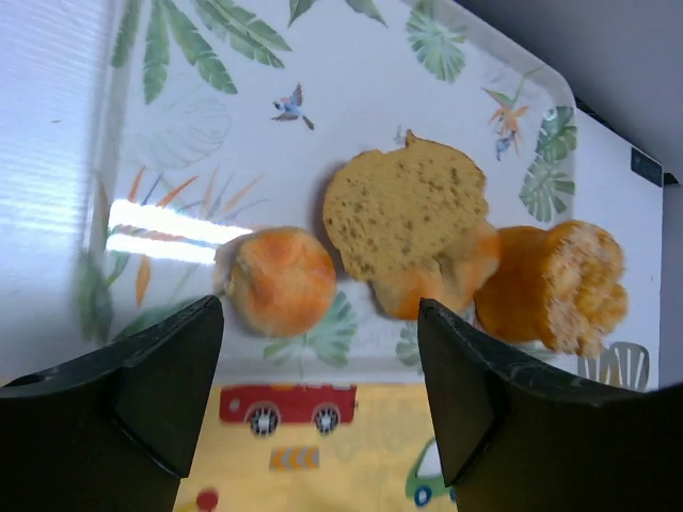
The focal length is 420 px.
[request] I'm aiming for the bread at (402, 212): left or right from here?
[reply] In this image, the bread at (402, 212) sits on the gripper's right.
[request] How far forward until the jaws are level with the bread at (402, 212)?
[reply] The forward offset of the bread at (402, 212) from the gripper's fingertips along the approach axis is 115mm.
